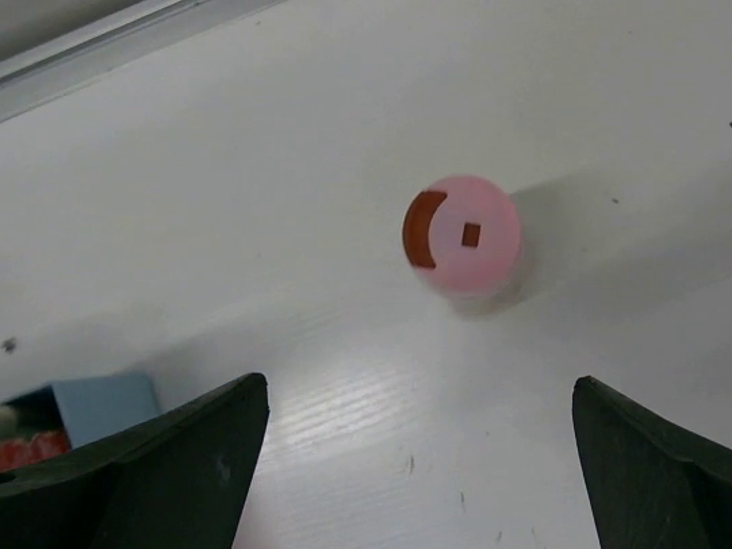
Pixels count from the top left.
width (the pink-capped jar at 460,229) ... 4.6 centimetres
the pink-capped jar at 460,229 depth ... 20.5 centimetres
